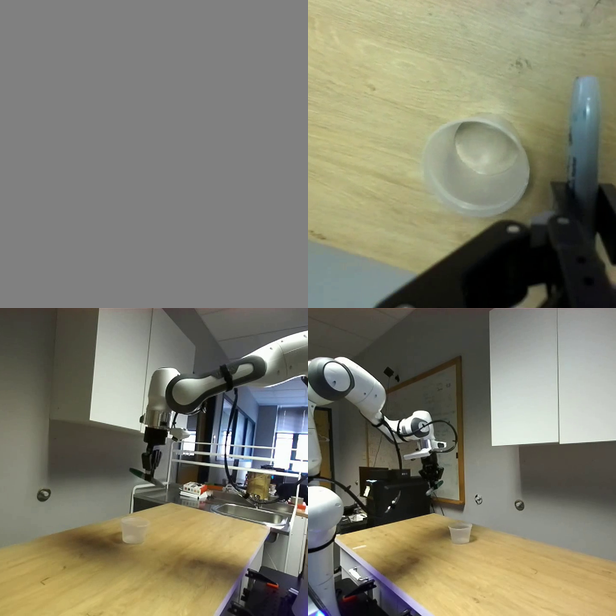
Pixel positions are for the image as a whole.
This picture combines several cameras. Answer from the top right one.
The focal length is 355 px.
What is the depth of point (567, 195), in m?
0.15
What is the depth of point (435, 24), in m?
0.40
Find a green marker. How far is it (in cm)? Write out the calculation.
Position in the image: (584, 139)
Edges: (581, 208), (587, 76)
Apparent size = √((587 − 581)² + (208 − 76)²) = 132 px
Real size ≈ 5.9 cm
Depth = focal length × real size / apparent size = 355 × 5.9 / 132 = 15.9 cm
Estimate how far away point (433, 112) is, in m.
0.44
